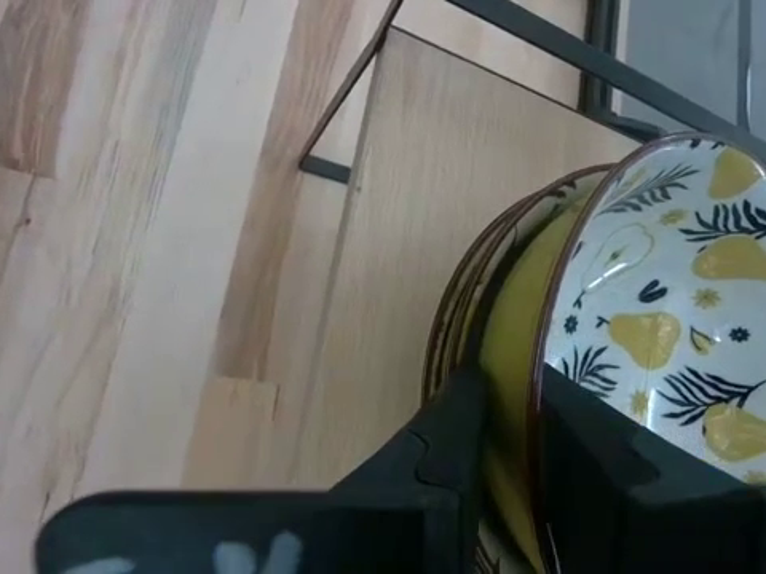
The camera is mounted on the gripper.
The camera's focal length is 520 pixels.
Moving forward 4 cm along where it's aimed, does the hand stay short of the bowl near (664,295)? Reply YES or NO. YES
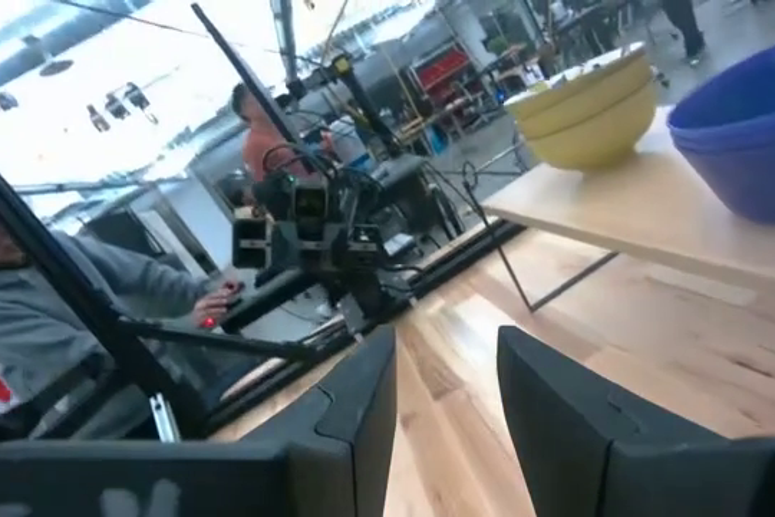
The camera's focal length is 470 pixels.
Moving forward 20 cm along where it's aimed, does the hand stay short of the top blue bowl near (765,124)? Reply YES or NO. NO
